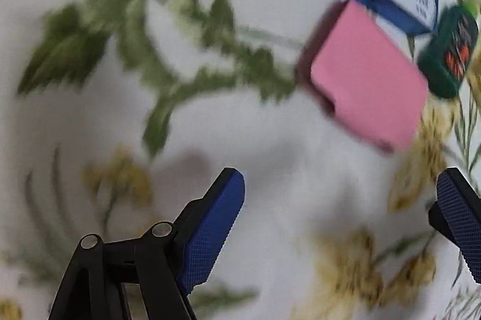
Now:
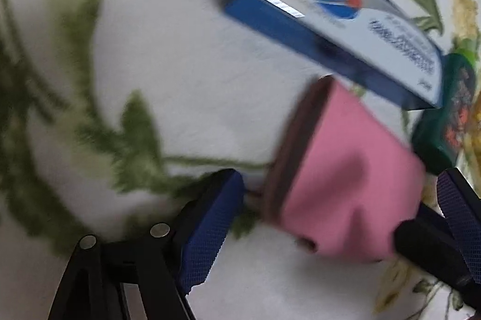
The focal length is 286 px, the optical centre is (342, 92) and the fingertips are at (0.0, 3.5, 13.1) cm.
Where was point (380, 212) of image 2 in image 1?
[387, 102]
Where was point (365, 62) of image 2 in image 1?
out of view
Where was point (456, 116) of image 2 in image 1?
[457, 49]
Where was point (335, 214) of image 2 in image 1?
[350, 91]
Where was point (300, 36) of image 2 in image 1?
out of view
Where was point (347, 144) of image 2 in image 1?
[360, 39]
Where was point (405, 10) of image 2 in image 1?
out of view
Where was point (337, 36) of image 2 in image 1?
out of view
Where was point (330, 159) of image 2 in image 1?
[345, 51]
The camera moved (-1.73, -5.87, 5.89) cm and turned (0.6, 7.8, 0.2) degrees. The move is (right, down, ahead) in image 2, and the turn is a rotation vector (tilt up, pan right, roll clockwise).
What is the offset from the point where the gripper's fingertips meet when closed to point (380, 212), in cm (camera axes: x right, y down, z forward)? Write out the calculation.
Match in image 1: (387, 102)
Lens distortion: too large to triangulate
Estimated depth ≈ 14.6 cm
Right of the camera ≈ 2.1 cm
Down from the camera ≈ 6.6 cm
Offset = (right, down, depth) - fingertips = (2.1, 6.6, 14.6) - (0.0, 3.5, 13.1) = (2.1, 3.1, 1.5) cm
If I closed now, would that point be between the fingertips? no
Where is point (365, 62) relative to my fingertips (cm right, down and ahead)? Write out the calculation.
Match in image 1: out of view, so can't triangulate
Estimated depth ≈ 13.4 cm
Right of the camera = (x - centre x) × depth / focal length = (365 - 342) × 13.4 / 286 = 1.1 cm
Down from the camera = (y - centre y) × depth / focal length = (62 - 92) × 13.4 / 286 = -1.4 cm
Offset = (right, down, depth) - fingertips = (1.1, -1.4, 13.4) - (0.0, 3.5, 13.1) = (1.1, -4.9, 0.3) cm
If I closed now, would that point be between the fingertips? no
